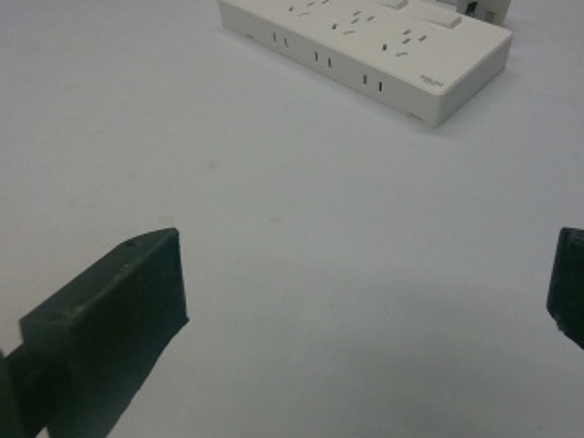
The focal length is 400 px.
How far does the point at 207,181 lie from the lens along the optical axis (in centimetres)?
23.2

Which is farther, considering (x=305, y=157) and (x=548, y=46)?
(x=548, y=46)

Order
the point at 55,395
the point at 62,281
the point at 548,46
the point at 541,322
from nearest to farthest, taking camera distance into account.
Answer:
1. the point at 55,395
2. the point at 541,322
3. the point at 62,281
4. the point at 548,46

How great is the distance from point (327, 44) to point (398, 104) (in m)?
0.07

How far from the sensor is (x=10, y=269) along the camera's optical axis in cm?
21.3

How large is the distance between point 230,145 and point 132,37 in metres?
0.18

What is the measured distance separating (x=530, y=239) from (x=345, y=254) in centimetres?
8.8

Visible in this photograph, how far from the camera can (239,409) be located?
153mm

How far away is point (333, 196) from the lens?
212 mm

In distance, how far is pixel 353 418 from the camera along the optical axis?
0.14 metres

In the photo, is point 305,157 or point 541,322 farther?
point 305,157

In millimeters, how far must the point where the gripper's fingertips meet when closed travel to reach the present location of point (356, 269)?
75

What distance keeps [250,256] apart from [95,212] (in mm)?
97

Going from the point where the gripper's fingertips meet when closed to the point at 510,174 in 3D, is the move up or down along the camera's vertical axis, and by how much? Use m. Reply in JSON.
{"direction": "up", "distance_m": 0.031}

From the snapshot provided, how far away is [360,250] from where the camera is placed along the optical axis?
189 mm

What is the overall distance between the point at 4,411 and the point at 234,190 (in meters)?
0.17

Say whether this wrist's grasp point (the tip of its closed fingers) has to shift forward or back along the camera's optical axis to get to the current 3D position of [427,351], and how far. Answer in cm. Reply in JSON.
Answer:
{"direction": "forward", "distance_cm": 4.4}

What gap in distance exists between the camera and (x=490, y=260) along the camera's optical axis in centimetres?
17.5

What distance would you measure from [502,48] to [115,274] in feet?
0.87

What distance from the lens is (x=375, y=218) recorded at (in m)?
0.20

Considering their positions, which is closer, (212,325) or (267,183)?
(212,325)

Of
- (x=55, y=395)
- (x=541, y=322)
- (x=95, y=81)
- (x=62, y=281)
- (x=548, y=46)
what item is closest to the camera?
(x=55, y=395)

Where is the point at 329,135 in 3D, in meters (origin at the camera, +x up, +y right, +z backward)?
(0.051, 0.024, -0.242)

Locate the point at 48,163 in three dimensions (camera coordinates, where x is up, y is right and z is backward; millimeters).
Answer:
(35, -151, -261)

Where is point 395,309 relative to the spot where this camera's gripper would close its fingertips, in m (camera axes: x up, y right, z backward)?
(-0.033, 0.026, -0.057)

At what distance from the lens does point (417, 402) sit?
0.14 meters

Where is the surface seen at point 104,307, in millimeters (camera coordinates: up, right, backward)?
(-15, -31, -69)
